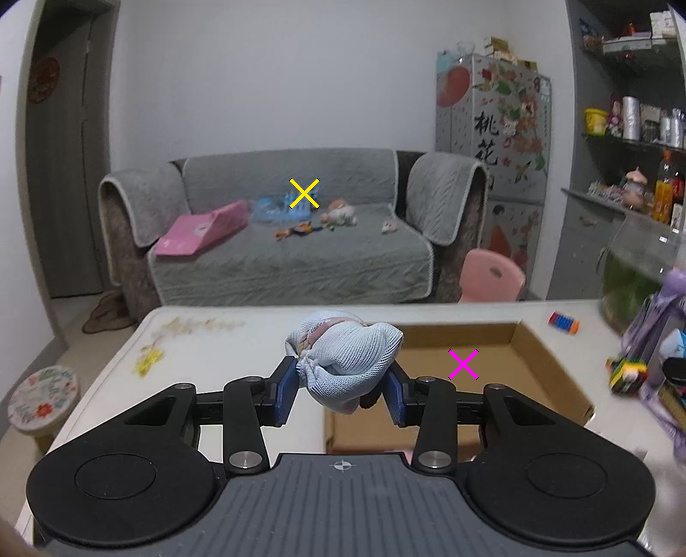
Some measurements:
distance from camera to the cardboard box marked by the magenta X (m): 0.46
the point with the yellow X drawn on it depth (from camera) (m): 1.54
